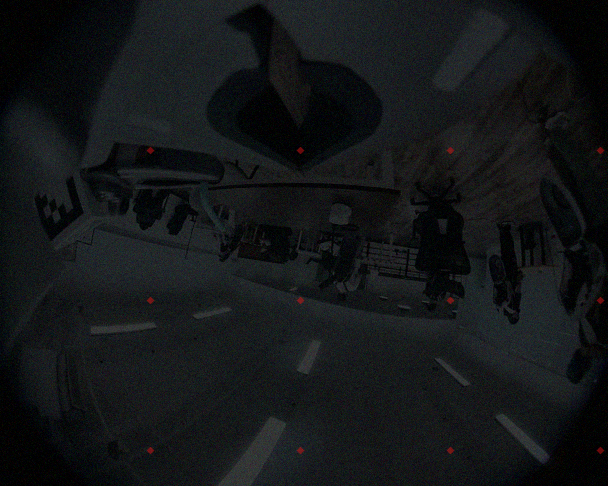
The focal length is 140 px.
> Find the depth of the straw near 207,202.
I'd estimate 0.5 ft.
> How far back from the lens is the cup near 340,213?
2.2 ft or so.
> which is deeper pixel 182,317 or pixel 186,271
pixel 186,271
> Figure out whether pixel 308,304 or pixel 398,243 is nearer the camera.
Pixel 398,243 is nearer the lens.
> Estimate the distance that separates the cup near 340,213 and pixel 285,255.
Roughly 9.2 ft.
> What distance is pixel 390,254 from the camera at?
That's 9.6 ft.
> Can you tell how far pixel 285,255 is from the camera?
Somewhere near 11.1 ft.
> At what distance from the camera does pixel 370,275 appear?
That's 10.8 ft.
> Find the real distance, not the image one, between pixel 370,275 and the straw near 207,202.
About 12.3 ft, straight-line.
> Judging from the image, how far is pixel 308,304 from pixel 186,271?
It comes to 12.5 ft.
